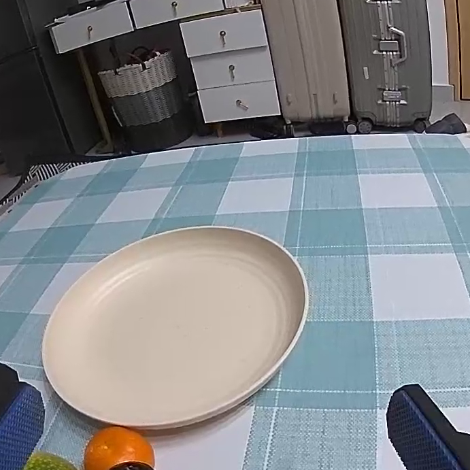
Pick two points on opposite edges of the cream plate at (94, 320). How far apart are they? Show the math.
Real span ≈ 19.8 cm
Edge pixels: (45, 372), (307, 285)
Span in the image = √((307 - 45)² + (372 - 285)²) = 276 px
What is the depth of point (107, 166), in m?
0.649
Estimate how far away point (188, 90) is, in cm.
189.0
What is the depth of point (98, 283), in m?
0.364
